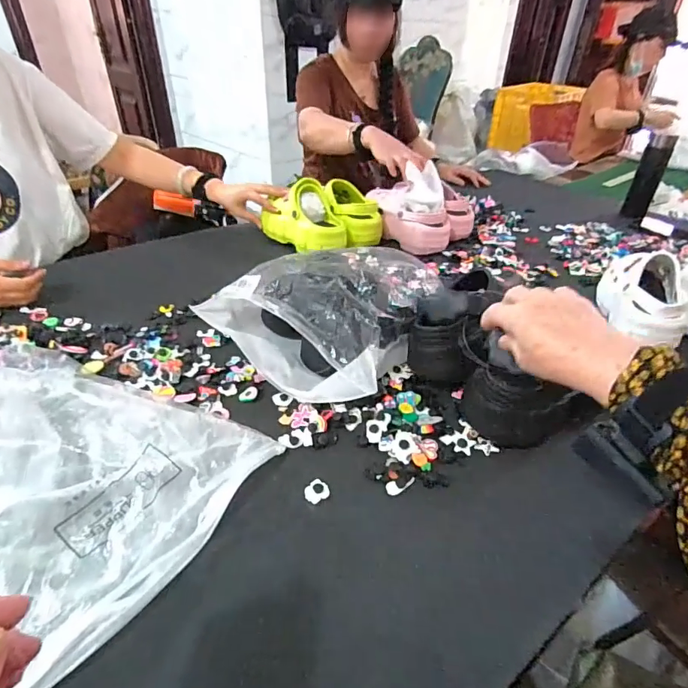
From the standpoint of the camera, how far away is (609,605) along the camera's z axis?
3.670 feet

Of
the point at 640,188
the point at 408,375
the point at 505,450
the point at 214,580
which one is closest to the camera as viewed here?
the point at 214,580

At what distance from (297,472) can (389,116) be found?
1.490 meters

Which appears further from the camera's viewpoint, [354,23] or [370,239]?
[354,23]

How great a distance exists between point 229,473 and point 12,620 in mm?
287

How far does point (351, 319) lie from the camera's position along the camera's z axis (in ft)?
1.850

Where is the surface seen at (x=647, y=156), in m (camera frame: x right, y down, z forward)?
(0.846, -0.520, 1.248)

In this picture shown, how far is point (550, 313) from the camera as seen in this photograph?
1.244 ft

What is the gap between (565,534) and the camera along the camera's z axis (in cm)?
43.5

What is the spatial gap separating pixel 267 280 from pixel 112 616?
433 millimetres

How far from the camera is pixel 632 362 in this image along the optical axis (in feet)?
1.014

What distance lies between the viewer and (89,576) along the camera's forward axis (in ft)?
1.259

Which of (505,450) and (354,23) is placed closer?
(505,450)

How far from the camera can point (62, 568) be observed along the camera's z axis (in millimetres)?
396

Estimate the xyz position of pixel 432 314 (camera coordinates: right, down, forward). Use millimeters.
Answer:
(115, -38, 580)

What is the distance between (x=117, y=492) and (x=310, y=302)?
31.8 cm

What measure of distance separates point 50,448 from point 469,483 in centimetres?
46.1

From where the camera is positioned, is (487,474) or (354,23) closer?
(487,474)

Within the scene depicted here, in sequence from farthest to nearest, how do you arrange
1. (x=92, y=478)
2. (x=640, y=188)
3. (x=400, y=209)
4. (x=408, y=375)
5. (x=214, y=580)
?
(x=640, y=188)
(x=400, y=209)
(x=408, y=375)
(x=92, y=478)
(x=214, y=580)

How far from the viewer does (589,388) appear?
0.335 m

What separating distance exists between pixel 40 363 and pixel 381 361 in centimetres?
46.1

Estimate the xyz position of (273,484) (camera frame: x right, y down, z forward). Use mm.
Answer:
(-75, 152, 474)

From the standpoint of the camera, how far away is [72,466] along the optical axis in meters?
0.478
